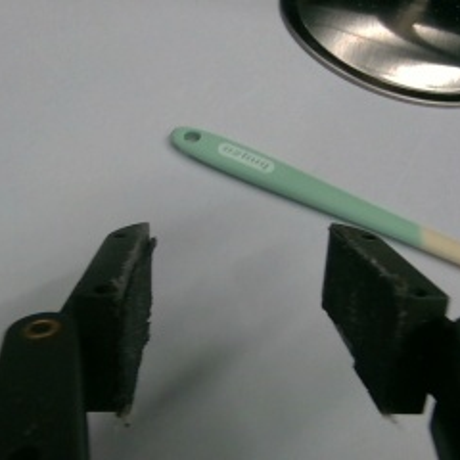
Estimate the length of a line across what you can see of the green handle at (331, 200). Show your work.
Physical size ≈ 11.1 cm
Edges: (172, 132), (421, 239)
Size in the image = sqrt((421 - 172)^2 + (239 - 132)^2) = 271 px
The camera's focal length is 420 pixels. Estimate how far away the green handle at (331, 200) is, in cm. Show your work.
Depth = focal length * physical size / size in the image = 420 * 11.1 / 271 = 17.2 cm
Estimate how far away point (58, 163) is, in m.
0.171
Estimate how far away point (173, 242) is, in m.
0.157
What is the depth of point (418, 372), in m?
0.073
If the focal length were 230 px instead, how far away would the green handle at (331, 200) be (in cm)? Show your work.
Depth = focal length * physical size / size in the image = 230 * 11.1 / 271 = 9.4 cm
